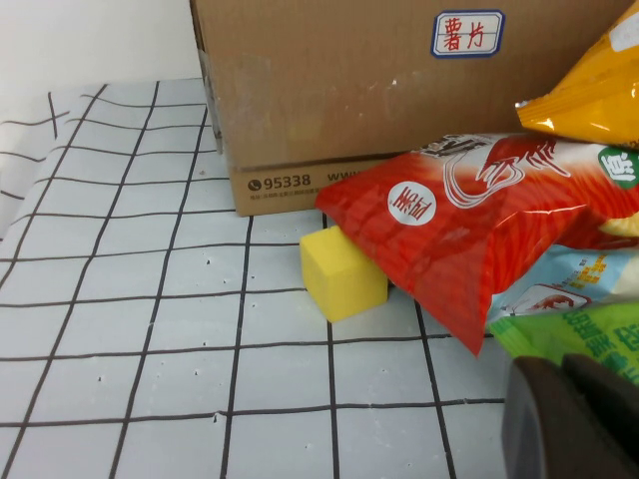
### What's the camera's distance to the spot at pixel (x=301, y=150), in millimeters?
357 millimeters.

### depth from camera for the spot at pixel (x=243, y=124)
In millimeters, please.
I'd estimate 343 millimeters.

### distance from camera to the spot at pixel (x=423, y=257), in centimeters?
About 24.8 centimeters.

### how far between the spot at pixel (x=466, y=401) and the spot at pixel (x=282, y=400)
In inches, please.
approx 3.2 inches

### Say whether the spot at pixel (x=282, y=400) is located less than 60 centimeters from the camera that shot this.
yes

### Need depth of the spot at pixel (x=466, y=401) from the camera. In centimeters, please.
26.7 centimeters or so.

